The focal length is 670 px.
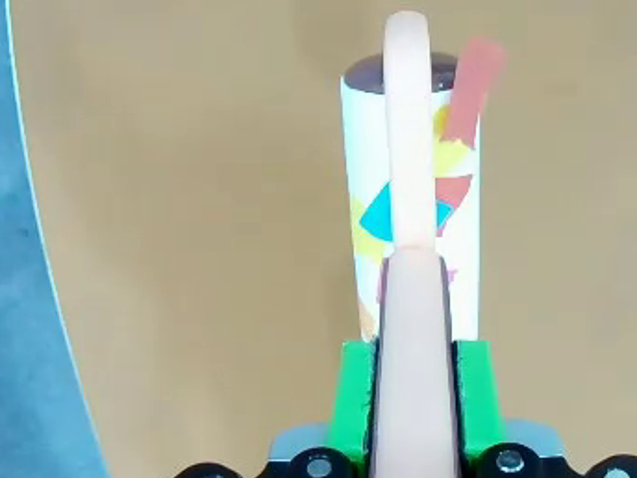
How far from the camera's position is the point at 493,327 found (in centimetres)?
46.9

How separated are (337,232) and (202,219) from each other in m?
0.09

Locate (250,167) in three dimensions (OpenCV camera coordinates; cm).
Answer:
(-4.3, -4.5, 42.4)

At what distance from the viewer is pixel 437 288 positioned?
5.76 inches

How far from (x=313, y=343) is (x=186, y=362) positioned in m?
0.09

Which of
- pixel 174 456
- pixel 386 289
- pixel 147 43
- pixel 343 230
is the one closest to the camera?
pixel 386 289

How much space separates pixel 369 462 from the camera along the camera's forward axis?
0.379 ft

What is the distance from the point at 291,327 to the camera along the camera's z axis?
1.503 feet

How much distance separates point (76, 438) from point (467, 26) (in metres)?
1.30

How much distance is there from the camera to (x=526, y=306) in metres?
0.47

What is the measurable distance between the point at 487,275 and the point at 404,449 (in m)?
0.36

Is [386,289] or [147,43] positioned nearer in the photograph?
[386,289]

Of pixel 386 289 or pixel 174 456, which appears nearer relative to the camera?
pixel 386 289

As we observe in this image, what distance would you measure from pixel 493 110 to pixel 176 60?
206 millimetres

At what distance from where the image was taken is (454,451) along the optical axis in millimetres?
114

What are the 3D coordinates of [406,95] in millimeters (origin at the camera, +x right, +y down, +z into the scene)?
(20, -33, 149)

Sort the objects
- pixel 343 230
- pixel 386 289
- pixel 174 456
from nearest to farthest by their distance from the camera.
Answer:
pixel 386 289 < pixel 343 230 < pixel 174 456

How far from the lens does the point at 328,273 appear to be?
0.45 meters

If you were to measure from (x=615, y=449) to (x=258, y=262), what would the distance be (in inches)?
13.48

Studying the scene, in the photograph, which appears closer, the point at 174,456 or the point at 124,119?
the point at 124,119

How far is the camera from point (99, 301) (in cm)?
44.3

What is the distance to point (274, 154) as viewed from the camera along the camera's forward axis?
42.3 centimetres

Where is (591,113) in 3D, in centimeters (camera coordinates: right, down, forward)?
(18.6, -8.5, 42.7)
